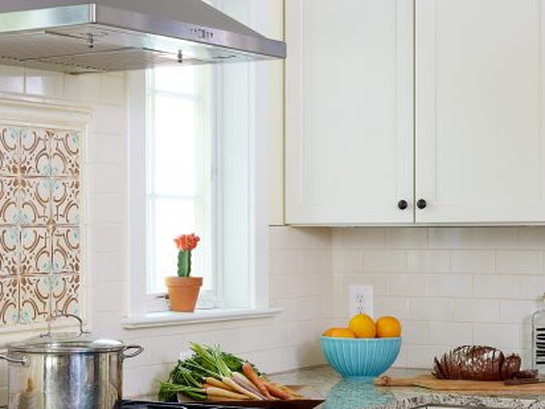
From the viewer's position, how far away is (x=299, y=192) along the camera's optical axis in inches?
172

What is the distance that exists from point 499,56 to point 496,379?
0.99 metres

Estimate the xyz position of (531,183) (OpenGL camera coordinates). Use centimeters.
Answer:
(79, 6, -398)

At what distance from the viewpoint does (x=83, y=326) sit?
3.46 m

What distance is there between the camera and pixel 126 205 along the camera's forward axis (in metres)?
3.60

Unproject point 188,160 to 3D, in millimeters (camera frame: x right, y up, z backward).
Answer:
(-262, 136, -4084)

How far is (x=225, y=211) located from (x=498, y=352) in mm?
973

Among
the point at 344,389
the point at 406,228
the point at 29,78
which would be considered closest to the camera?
the point at 29,78

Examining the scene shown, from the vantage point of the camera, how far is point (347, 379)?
13.7 feet

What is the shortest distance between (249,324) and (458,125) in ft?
2.99

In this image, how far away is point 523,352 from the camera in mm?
4364

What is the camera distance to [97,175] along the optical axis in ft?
11.5

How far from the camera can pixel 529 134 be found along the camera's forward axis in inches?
157

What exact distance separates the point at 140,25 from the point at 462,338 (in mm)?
2145

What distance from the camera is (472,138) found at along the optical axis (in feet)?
13.4

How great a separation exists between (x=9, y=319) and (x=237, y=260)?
1.14m

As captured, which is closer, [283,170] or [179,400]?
[179,400]

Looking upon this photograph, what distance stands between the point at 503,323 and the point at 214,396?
55.3 inches

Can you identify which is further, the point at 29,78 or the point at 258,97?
the point at 258,97

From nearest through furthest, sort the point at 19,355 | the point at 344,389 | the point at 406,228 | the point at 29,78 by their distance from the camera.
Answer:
the point at 19,355
the point at 29,78
the point at 344,389
the point at 406,228

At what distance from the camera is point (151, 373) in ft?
12.1

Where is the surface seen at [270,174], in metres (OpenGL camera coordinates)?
(-0.01, 0.10, -4.33)

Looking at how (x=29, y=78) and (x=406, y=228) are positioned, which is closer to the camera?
(x=29, y=78)
